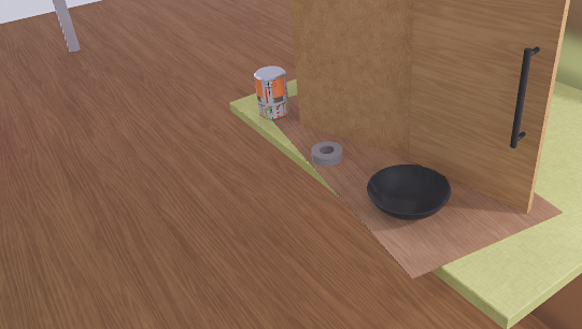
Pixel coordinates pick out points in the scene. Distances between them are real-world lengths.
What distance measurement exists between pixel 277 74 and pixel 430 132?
1.316ft

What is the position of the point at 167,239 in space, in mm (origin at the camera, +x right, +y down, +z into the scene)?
(-497, 300, 2227)

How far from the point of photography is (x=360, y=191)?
103.9 cm

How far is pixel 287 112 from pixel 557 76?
68.7 centimetres

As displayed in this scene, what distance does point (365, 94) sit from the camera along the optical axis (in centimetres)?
110.2

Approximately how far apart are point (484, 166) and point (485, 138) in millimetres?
58

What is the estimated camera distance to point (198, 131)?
292.0 cm

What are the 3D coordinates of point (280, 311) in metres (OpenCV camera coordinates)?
(-0.035, 0.497, 1.867)

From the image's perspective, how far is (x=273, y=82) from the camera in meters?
1.240

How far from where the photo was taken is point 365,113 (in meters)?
1.128

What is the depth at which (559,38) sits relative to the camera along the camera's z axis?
758 mm

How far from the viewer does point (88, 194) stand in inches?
99.89

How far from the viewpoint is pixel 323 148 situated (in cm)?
115.2

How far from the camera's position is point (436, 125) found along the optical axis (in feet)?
3.306

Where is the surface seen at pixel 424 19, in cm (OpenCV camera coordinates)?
(23.1, -25.0, 92.0)
